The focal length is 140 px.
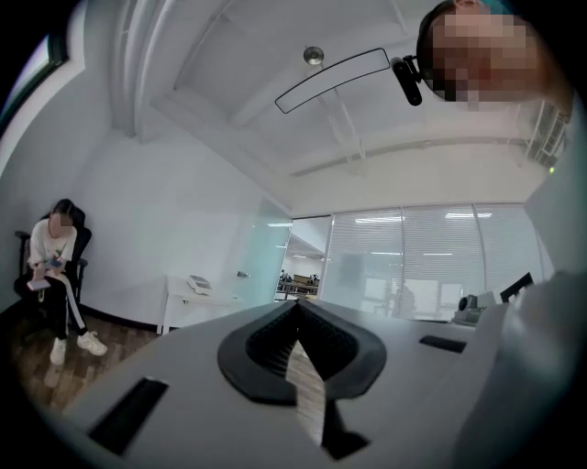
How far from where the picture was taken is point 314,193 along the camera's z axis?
2.766m

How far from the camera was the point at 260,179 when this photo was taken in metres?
2.508

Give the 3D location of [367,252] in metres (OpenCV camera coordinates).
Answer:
(1.015, 0.260, 1.794)

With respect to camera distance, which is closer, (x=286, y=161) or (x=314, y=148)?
(x=314, y=148)

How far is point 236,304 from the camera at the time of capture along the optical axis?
4.523 feet

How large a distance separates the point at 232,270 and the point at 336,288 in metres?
1.534

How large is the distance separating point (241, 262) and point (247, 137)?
221.9 centimetres

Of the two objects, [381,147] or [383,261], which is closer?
[383,261]

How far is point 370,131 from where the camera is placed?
172.4cm

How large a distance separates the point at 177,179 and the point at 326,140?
235.6 centimetres

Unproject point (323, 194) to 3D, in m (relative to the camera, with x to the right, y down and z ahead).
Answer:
(0.560, -0.766, 2.612)

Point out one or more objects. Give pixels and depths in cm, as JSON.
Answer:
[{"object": "white counter", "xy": [198, 298], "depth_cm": 107.1}]

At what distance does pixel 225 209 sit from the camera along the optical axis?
184.0cm

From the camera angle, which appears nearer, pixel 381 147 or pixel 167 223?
pixel 167 223

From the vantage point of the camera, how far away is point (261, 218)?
2274mm

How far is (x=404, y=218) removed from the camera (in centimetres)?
161.8

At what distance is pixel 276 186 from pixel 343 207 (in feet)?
4.793

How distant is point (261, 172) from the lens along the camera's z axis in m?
2.520
